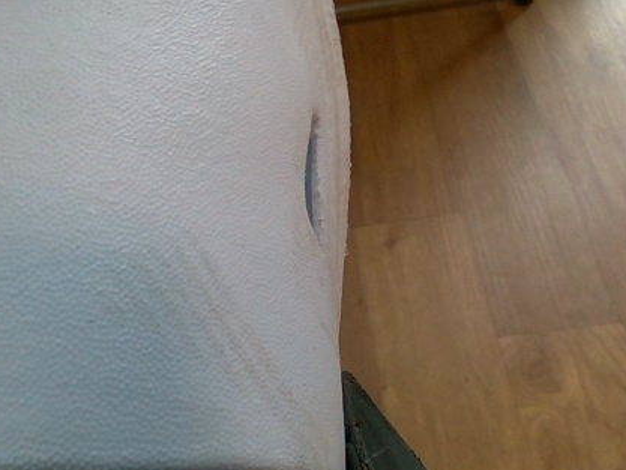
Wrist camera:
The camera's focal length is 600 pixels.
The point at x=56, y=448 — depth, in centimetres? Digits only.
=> 5.3
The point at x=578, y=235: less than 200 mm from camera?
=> no
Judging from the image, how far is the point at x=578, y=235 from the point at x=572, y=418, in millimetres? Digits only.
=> 179
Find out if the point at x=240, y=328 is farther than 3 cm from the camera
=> yes
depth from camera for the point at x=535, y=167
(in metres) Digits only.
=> 0.625
